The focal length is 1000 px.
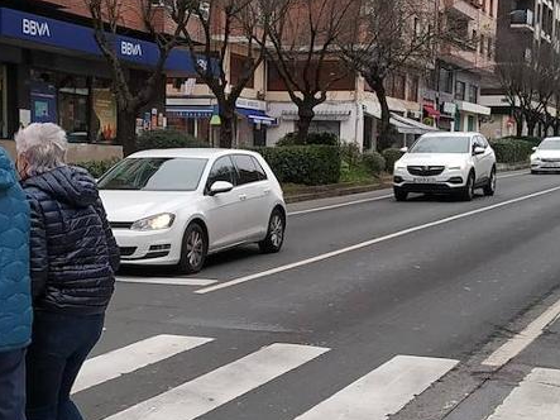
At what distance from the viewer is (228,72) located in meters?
41.8

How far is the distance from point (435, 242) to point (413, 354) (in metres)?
7.95

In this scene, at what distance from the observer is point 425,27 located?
105 ft

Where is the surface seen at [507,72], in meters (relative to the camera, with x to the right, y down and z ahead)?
(13.03, -7.90, 57.95)

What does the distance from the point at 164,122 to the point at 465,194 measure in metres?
13.4

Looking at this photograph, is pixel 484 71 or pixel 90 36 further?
pixel 484 71

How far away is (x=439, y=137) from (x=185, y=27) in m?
7.98

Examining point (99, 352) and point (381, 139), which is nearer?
point (99, 352)

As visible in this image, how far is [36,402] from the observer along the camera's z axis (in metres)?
4.04

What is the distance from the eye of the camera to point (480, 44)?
62888mm

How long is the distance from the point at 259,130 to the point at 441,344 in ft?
126

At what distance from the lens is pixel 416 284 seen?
11374 millimetres

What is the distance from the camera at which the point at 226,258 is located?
528 inches

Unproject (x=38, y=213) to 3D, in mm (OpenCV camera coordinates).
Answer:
(-935, 12, 3831)

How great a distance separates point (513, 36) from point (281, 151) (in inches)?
1509

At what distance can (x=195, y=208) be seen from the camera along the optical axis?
11984 mm

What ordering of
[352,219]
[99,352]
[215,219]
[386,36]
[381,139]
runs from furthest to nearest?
1. [381,139]
2. [386,36]
3. [352,219]
4. [215,219]
5. [99,352]

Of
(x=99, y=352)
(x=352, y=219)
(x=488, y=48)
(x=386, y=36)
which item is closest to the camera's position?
(x=99, y=352)

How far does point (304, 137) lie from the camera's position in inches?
1159

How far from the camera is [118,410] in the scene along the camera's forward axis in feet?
19.6

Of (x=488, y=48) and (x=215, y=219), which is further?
(x=488, y=48)

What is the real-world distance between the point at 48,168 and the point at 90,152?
2562 cm

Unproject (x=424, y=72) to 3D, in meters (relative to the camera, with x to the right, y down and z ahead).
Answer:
(5.36, -5.13, 37.52)
